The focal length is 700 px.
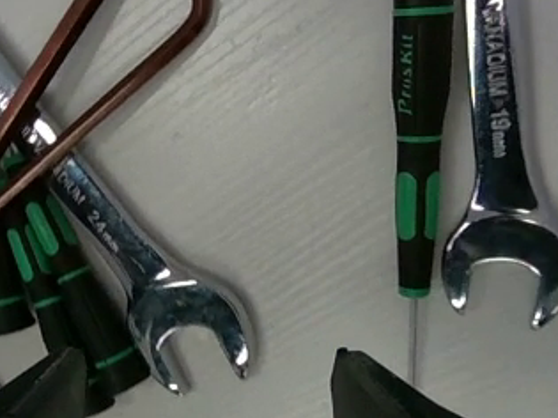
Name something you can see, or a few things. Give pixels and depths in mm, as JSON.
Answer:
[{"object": "single screwdriver", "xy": [417, 112], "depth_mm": 202}, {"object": "silver open-end wrench", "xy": [45, 139], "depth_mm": 244}]

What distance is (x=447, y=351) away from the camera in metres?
0.227

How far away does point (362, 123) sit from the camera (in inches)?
8.61

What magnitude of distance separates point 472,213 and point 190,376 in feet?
0.383

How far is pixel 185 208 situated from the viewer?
242 mm

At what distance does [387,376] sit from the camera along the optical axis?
0.124 meters

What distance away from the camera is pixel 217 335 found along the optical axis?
24.3cm

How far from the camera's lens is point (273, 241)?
0.235 metres

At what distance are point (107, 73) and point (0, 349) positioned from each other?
127 millimetres

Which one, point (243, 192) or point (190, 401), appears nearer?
point (243, 192)

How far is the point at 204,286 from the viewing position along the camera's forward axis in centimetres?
24.1

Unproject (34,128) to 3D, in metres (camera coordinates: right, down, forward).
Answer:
(-0.087, -0.029, 0.244)

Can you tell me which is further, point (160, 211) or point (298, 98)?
point (160, 211)

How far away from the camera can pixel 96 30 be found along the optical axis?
0.237 meters

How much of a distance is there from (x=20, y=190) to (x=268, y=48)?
0.102m

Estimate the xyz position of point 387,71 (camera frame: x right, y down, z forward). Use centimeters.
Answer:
(3.1, -4.0, 21.4)

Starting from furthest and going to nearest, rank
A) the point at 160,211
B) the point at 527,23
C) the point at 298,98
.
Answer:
1. the point at 160,211
2. the point at 298,98
3. the point at 527,23

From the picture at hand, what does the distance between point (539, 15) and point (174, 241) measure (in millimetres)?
132
